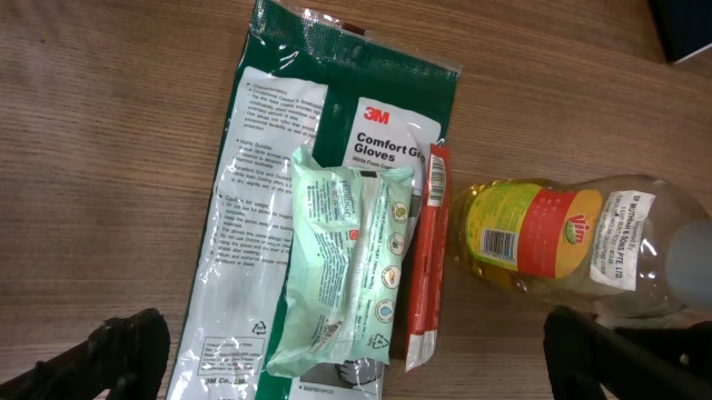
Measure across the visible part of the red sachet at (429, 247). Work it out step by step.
Physical span ≈ 14.4 cm
Edge pixels: (419, 365), (438, 144)
Span in the image = √((438 - 419)² + (365 - 144)²) = 222 px
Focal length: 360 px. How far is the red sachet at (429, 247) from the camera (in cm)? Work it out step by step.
Distance = focal length × physical span / span in the image = 360 × 14.4 / 222 = 23.4 cm
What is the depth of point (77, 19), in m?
0.200
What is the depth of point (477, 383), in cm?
26.2
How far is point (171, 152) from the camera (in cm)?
21.2
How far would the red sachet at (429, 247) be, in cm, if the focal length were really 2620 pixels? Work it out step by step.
Distance = focal length × physical span / span in the image = 2620 × 14.4 / 222 = 169.9 cm
